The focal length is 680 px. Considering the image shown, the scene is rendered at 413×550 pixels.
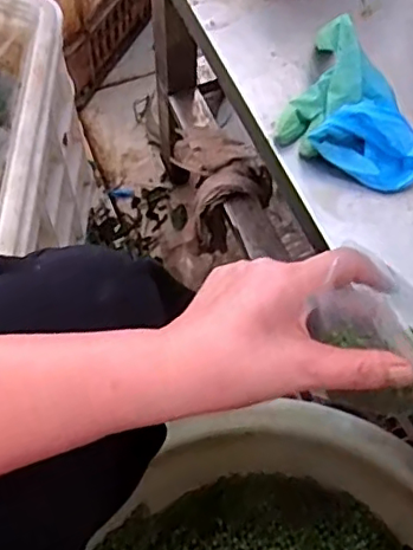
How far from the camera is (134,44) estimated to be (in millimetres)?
1074

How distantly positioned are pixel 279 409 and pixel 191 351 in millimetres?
195

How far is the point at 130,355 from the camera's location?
0.33m

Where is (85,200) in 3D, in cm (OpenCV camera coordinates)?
(-17.1, -10.6, 95.3)

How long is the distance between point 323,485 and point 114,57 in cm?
74.7

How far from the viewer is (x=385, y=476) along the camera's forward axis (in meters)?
0.50

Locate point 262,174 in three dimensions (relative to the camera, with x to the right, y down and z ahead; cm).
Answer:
(5.9, -10.8, 71.9)

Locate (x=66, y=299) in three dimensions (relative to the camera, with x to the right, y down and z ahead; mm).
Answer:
(-77, 14, 372)

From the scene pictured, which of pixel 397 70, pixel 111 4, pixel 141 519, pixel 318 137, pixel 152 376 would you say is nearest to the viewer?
pixel 152 376

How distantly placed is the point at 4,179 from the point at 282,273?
349 millimetres

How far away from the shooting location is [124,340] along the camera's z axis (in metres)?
0.34

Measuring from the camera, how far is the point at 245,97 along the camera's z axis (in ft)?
1.60

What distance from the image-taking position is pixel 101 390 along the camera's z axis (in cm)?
31.7

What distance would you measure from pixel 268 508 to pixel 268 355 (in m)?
0.29

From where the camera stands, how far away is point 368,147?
46.0 centimetres

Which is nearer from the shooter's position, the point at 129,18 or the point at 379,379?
the point at 379,379

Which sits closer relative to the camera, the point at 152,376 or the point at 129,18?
the point at 152,376

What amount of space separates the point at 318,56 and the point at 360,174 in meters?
0.12

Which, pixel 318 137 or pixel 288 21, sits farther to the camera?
pixel 288 21

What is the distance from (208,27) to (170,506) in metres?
0.40

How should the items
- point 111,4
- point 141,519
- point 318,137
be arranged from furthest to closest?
point 111,4 > point 141,519 > point 318,137

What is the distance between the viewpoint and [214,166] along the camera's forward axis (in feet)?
2.33

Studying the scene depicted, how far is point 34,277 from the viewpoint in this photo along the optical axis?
39.0 centimetres
